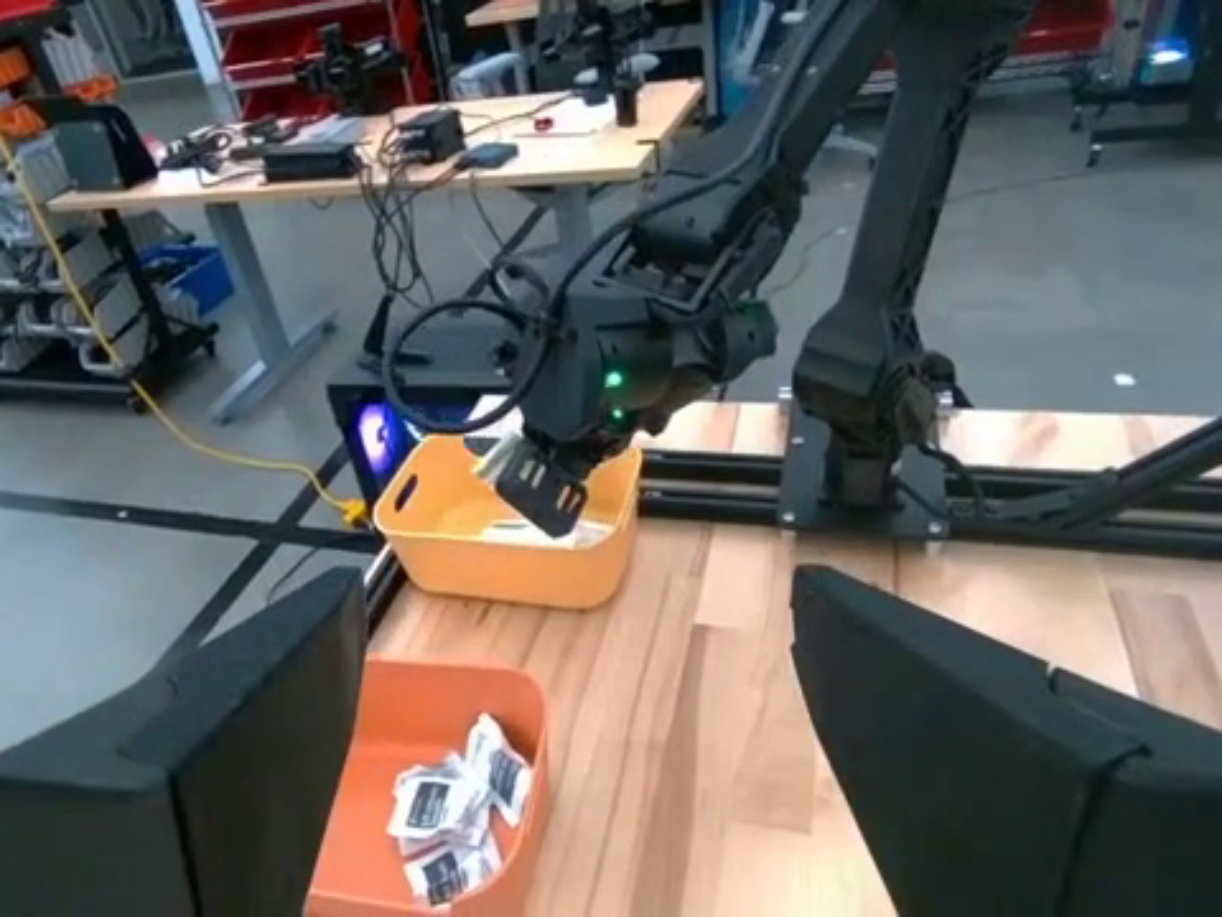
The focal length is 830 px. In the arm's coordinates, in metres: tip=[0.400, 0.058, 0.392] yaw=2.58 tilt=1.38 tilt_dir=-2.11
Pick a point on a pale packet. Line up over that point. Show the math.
Pale packet: pixel (502, 462)
Going straight down, the gripper lands: below the image
Offset right in the image ~ -0.044 m
Offset up in the image ~ 0.363 m
Image right, in the arm's axes = (cos(yaw), sin(yaw)) = (cos(2.58), sin(2.58)) = (-0.846, 0.533)
Image up, in the arm's axes = (-sin(yaw), cos(yaw)) = (-0.533, -0.846)
Move = offset right * image right + offset up * image up = -0.044 * (-0.846, 0.533) + 0.363 * (-0.533, -0.846) = (-0.156, -0.331) m
New position = tip + move = (0.400, 0.058) + (-0.156, -0.331) = (0.244, -0.273) m
Length of the move = sqrt((-0.156)**2 + (-0.331)**2) = 0.366 m
Lined up before the move (within 0.02 m)? 0.366 >= 0.02, so no
